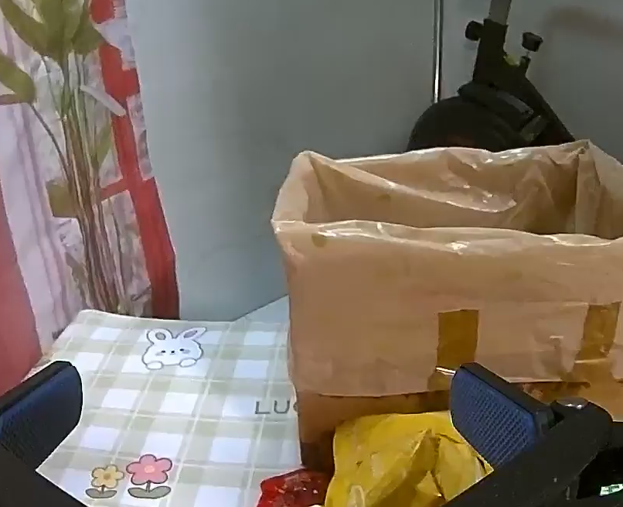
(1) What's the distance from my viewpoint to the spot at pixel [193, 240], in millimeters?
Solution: about 1375 mm
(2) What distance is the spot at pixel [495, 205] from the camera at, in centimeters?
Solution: about 54 cm
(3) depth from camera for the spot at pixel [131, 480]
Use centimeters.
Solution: about 46 cm
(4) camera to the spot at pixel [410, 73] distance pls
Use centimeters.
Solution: about 171 cm
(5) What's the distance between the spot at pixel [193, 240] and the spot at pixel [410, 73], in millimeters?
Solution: about 856 mm
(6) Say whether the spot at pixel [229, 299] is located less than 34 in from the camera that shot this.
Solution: nope
